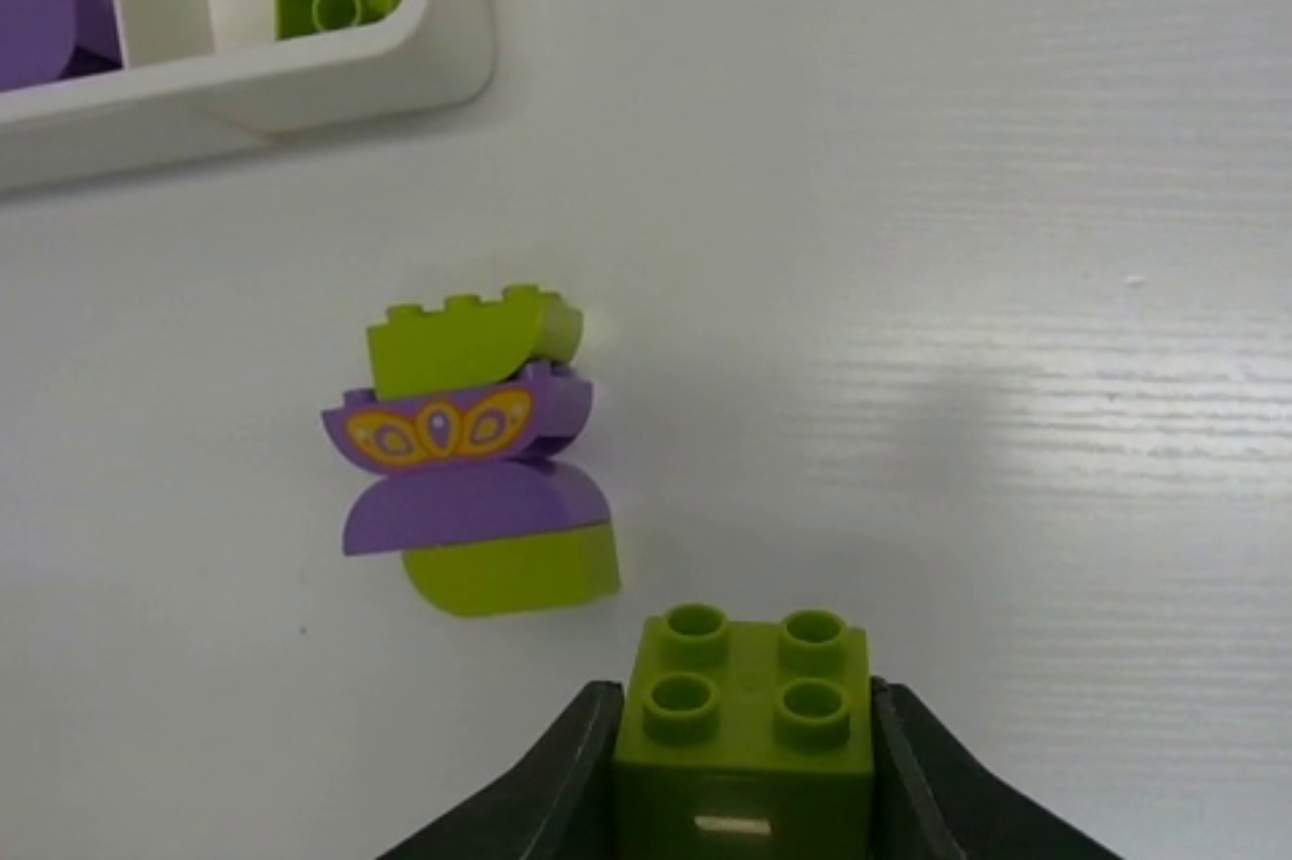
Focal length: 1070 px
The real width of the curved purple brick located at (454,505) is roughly 0.018 metres.
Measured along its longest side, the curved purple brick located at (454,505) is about 0.064 metres.
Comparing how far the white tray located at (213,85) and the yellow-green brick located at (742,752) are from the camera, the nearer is the yellow-green brick.
